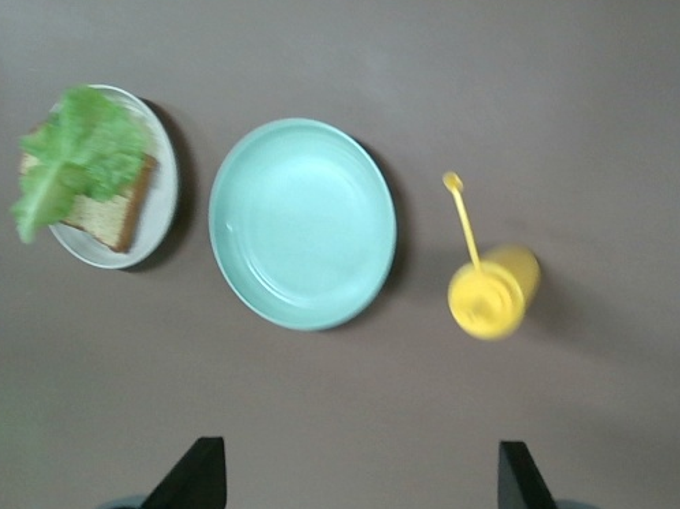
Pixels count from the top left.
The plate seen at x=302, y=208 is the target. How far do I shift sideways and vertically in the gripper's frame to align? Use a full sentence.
The alignment correction needed for the plate seen at x=302, y=208 in gripper coordinates is 8 centimeters left and 7 centimeters up.
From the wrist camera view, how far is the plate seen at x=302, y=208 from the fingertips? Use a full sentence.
The plate seen at x=302, y=208 sits 38 centimeters from the gripper's fingertips.
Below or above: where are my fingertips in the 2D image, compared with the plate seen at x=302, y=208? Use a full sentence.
In the 2D image, the fingertips are below the plate seen at x=302, y=208.
